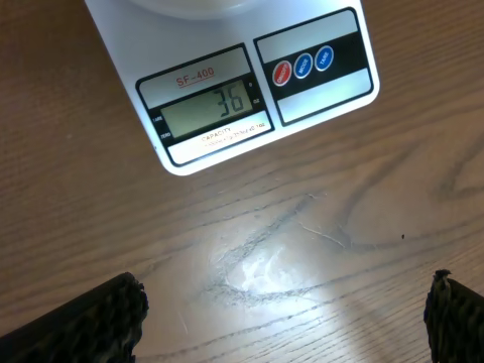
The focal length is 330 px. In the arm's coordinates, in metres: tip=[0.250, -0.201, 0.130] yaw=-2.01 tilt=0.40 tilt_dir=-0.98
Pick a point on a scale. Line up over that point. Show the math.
Scale: at (256, 80)
Where the gripper would land: (245, 207)
Offset right in the picture ≈ 0.005 m
Offset up in the picture ≈ 0.083 m
Picture right, in the arm's axes = (cos(yaw), sin(yaw)) = (cos(-2.01), sin(-2.01)) = (-0.425, -0.905)
Picture up, in the arm's axes = (-sin(yaw), cos(yaw)) = (0.905, -0.425)
Move = offset right × picture right + offset up × picture up = 0.005 × (-0.425, -0.905) + 0.083 × (0.905, -0.425) = (0.073, -0.040) m
Goal = tip + move = (0.250, -0.201) + (0.073, -0.040) = (0.323, -0.241) m
Length of the move = √(0.073² + (-0.040)²) = 0.083 m
Lined up to begin with (within 0.02 m)? 0.083 ≥ 0.02, so no
